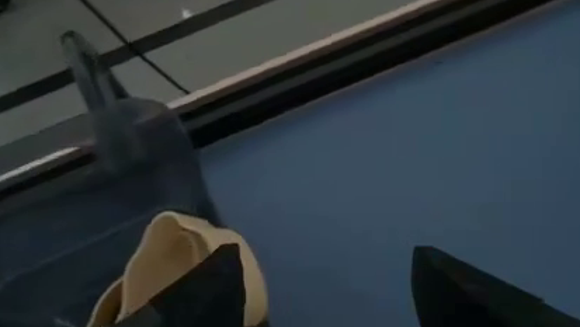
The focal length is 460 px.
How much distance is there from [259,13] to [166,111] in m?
1.412

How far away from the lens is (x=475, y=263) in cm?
21.8

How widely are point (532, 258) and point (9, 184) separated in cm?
27.4

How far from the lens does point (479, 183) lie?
23.8 centimetres

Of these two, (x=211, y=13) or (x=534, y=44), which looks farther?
(x=211, y=13)

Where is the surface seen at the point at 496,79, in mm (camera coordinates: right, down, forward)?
(120, -49, 266)

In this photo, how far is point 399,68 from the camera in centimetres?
27.9

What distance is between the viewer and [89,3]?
5.429 feet

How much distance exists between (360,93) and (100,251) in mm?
171

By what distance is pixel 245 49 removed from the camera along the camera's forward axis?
144.7cm

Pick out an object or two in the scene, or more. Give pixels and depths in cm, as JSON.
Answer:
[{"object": "dark basket", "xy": [20, 214], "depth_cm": 24.8}]

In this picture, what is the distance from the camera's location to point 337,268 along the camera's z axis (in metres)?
0.226

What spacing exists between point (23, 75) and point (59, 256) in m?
1.555

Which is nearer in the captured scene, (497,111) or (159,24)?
(497,111)

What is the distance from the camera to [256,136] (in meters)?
0.270

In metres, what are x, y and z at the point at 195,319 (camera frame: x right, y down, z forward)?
(-0.014, 0.024, 0.068)

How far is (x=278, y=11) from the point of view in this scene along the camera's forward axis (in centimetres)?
150.5

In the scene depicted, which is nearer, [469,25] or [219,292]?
[219,292]
